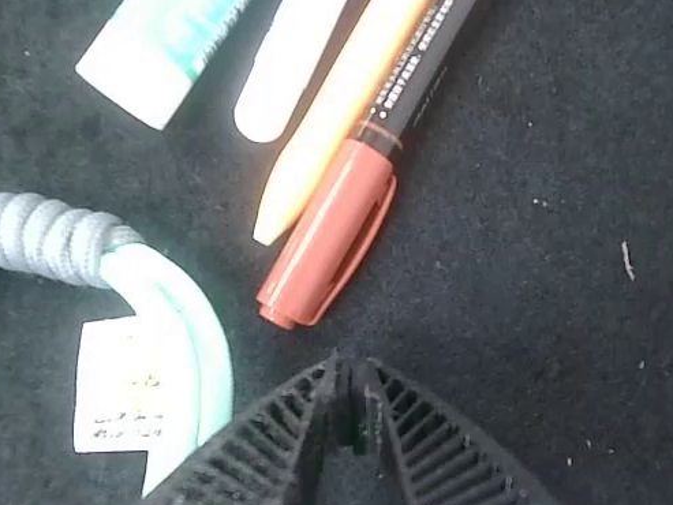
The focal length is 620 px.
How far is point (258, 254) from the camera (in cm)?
14.0
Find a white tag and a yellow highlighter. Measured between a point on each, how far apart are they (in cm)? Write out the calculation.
White tag: pixel (126, 406), depth ≈ 13.9 cm
Yellow highlighter: pixel (354, 98), depth ≈ 13.2 cm
Difference across the image ≈ 8.4 cm
Depth difference = 13.9 - 13.2 = 0.7 cm
Total distance = sqrt(difference across the image^2 + depth difference^2) = sqrt(8.4^2 + 0.7^2) = 8.4 cm
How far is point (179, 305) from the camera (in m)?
0.128
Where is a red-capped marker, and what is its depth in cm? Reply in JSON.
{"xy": [326, 242], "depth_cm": 12.9}
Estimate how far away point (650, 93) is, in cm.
13.6
